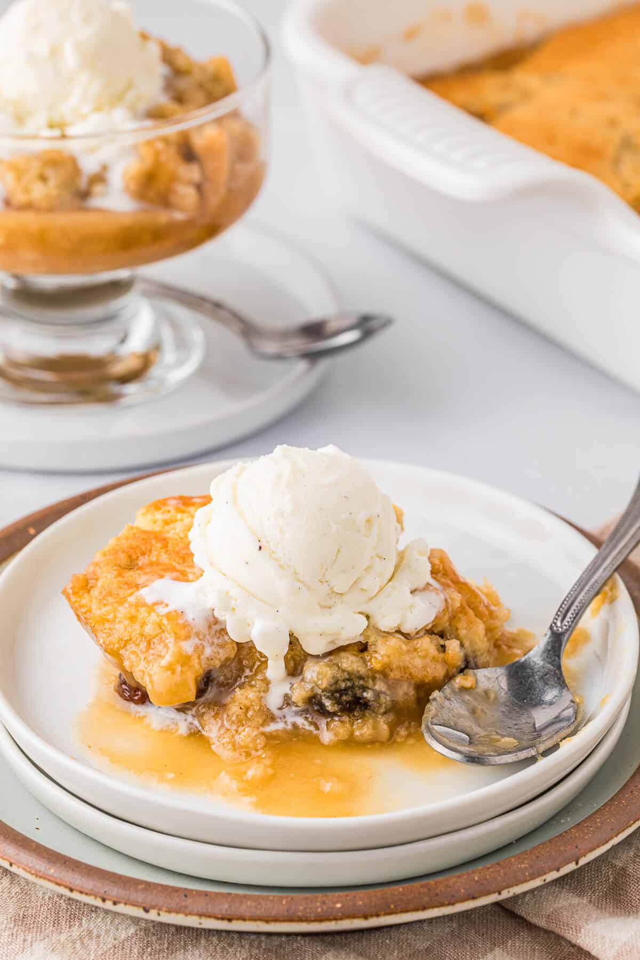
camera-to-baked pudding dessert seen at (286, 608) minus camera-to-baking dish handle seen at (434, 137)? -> -0.182 metres.
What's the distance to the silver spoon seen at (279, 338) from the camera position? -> 0.688 metres.
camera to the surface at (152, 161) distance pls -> 0.607 metres.
